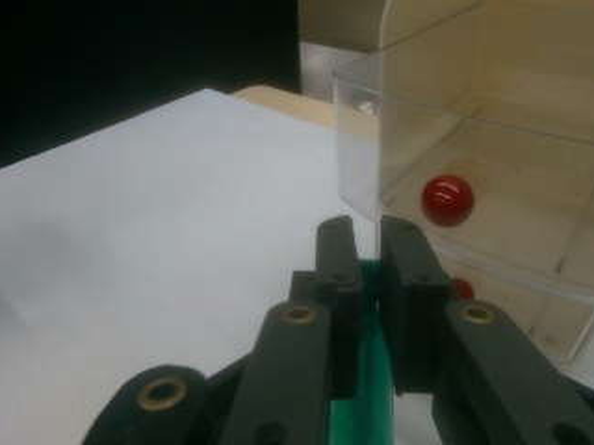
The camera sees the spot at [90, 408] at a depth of 23.9 cm.
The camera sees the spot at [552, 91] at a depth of 26.4 cm.
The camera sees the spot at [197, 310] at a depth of 28.8 cm.
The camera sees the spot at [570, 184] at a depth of 10.8 cm.
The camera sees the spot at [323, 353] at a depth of 6.1 cm.
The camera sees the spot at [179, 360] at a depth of 25.8 cm.
